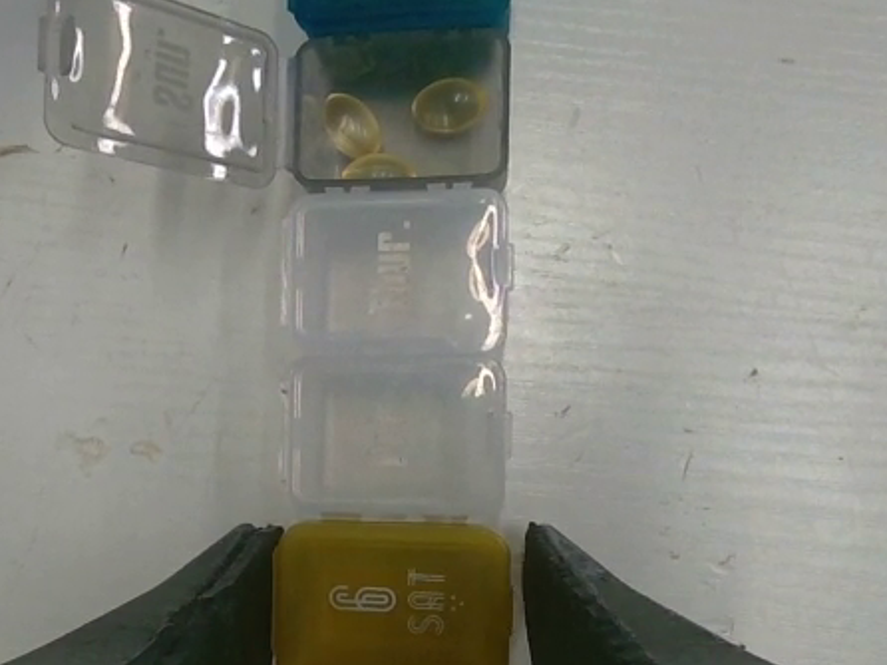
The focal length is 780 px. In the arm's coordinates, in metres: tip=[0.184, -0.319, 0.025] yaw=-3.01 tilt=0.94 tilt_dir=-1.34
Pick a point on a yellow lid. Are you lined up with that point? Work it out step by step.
Yellow lid: pixel (382, 602)
Spot straight below the gripper: (399, 544)
Error right in the picture ≈ 0.001 m
Error up in the picture ≈ -0.008 m
Picture right, in the arm's axes = (cos(yaw), sin(yaw)) = (cos(-3.01), sin(-3.01)) = (-0.991, -0.131)
Picture up, in the arm's axes = (-sin(yaw), cos(yaw)) = (0.131, -0.991)
Move = error right × picture right + error up × picture up = 0.001 × (-0.991, -0.131) + (-0.008) × (0.131, -0.991) = (-0.002, 0.008) m
Target = tip + move = (0.184, -0.319) + (-0.002, 0.008) = (0.182, -0.311) m
Length of the move = √((-0.002)² + 0.008²) = 0.008 m
Lined up (within 0.02 m)? 0.008 < 0.02, so yes
